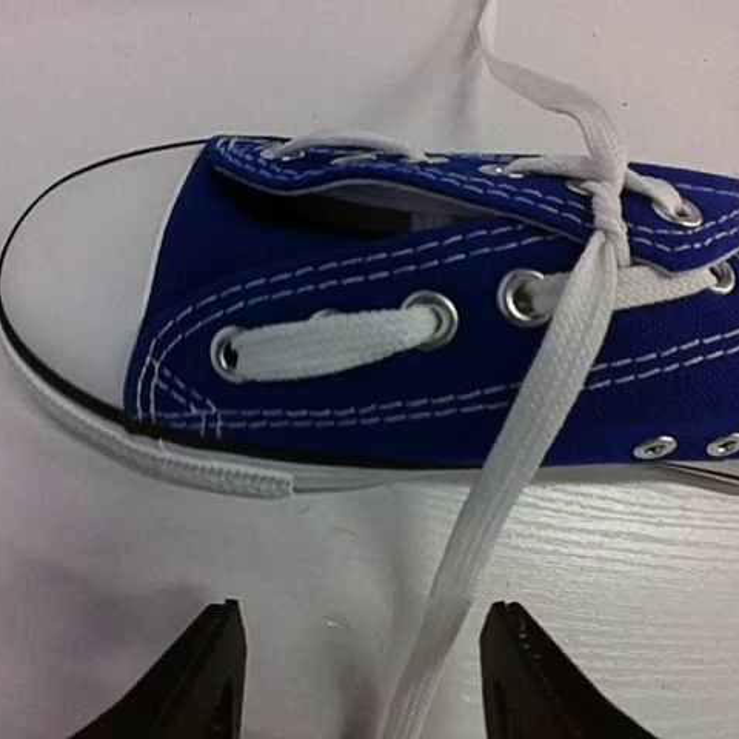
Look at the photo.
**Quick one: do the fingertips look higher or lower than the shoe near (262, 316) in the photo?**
lower

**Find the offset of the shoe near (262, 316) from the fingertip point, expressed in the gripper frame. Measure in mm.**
18 left, 56 up, 19 forward

